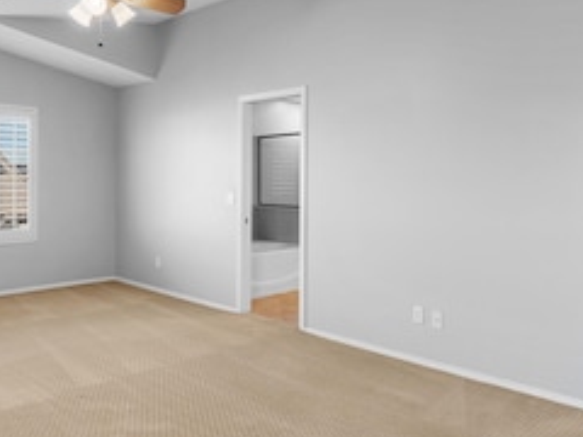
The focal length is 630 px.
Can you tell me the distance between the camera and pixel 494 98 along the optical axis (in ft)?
13.4

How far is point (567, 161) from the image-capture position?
3777 mm

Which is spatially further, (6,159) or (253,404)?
(6,159)

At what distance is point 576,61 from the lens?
370cm

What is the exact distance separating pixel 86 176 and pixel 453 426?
5.51m

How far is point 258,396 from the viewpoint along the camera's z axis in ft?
13.0

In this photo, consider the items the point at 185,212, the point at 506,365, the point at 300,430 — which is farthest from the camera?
the point at 185,212

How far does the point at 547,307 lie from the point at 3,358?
12.5ft

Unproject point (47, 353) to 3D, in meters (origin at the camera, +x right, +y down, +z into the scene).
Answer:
(-1.88, 1.02, 4.83)

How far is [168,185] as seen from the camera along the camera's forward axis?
699 centimetres

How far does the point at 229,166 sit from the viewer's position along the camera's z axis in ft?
20.3

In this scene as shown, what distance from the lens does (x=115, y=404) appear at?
3.81m

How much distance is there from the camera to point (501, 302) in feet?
13.5

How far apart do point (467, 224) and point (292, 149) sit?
430cm

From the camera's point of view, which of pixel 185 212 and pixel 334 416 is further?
pixel 185 212

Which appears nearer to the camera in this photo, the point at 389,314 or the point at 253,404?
the point at 253,404

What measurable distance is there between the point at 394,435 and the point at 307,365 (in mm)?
1256

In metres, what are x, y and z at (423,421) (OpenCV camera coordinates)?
(0.73, 1.12, 3.62)

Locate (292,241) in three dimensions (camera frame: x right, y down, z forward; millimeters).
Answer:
(-5, 274, 8140)

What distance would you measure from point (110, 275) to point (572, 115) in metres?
5.93

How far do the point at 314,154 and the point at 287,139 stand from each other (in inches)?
125

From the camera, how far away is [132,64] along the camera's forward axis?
680cm

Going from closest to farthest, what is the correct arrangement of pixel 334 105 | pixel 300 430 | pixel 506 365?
pixel 300 430 < pixel 506 365 < pixel 334 105
